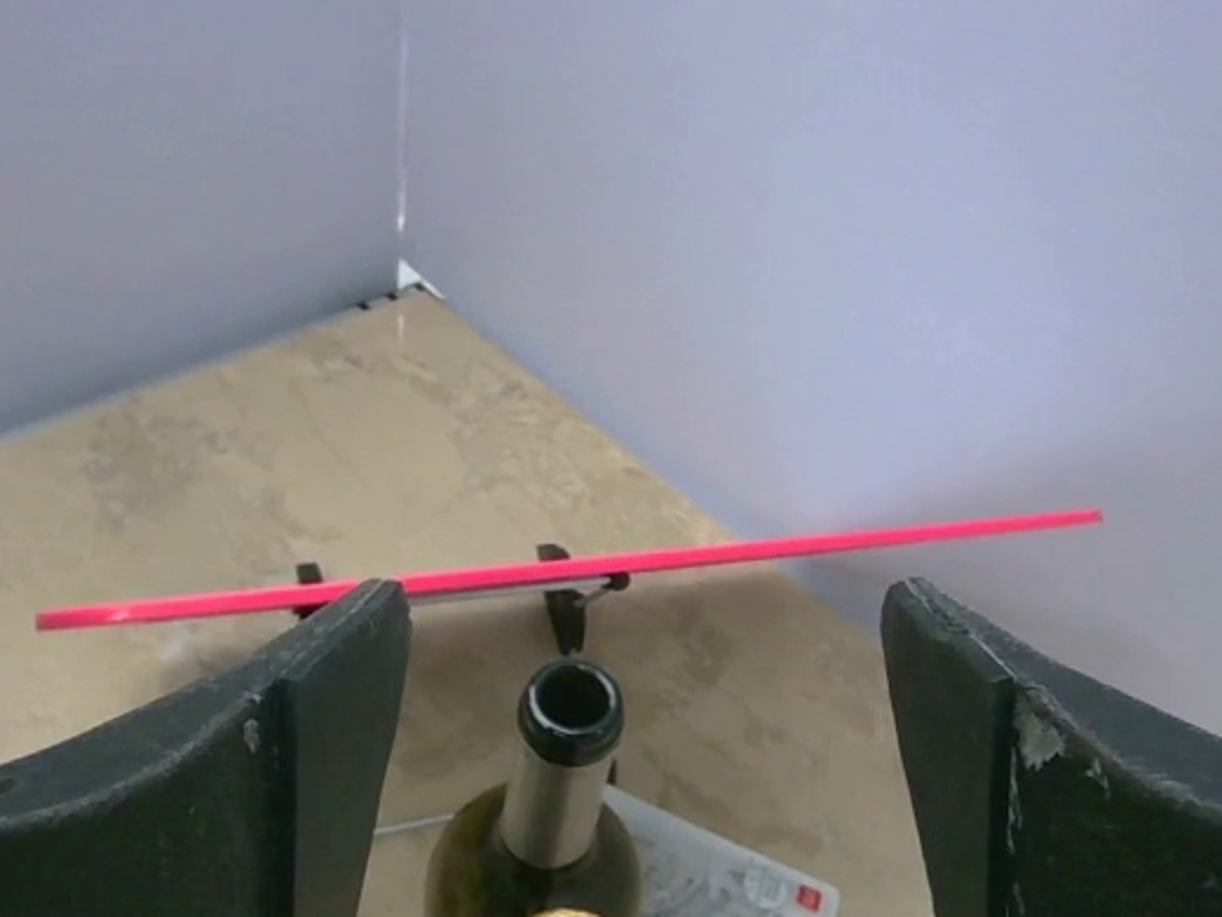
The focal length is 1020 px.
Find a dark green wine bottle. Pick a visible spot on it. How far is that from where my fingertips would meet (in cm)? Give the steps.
Where the fingertips would meet: pixel (646, 599), depth ≈ 15.0 cm
Dark green wine bottle: pixel (538, 852), depth ≈ 30.0 cm
Ahead = object depth - fingertip depth = 30.0 - 15.0 = 15.0 cm
Right of the fingertips ≈ -3.4 cm
Down from the fingertips ≈ 9.0 cm
Straight-line distance = √(ahead² + right² + down²) = √(15.0² + (-3.4)² + 9.0²) = 17.8 cm
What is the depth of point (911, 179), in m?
0.54
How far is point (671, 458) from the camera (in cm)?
76.7
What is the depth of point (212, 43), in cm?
68.2
